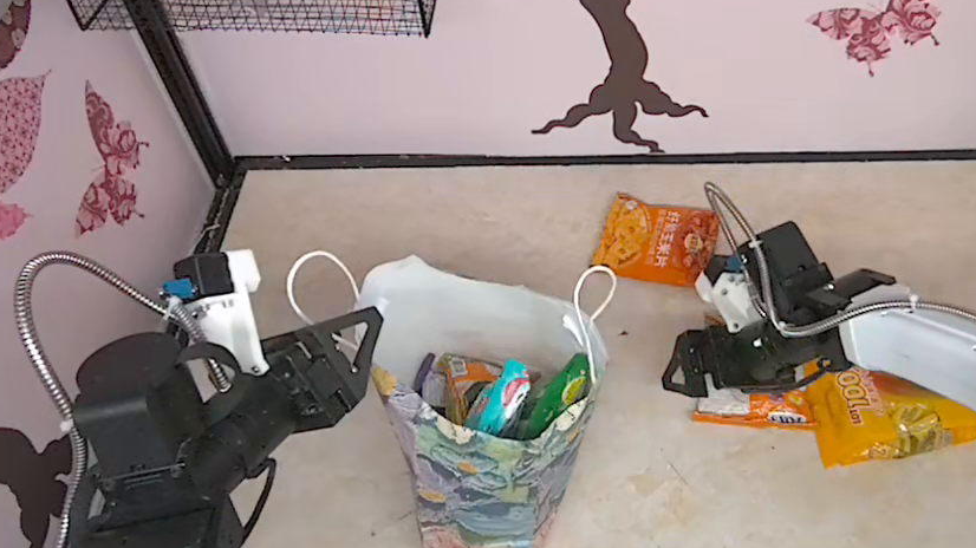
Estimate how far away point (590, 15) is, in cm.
111.1
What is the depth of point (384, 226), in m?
1.171
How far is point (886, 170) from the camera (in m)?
1.226
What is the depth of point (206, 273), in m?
0.588
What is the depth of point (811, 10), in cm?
111.4
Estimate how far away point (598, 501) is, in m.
0.914
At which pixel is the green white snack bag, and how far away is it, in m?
(571, 383), 0.773 m
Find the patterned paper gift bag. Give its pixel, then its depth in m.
(488, 399), 0.733 m
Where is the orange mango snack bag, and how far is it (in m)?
(466, 377), 0.899 m
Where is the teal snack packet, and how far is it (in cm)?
(507, 406), 74.3 cm
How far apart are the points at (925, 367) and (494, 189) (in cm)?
71.5
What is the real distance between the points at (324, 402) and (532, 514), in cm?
26.7
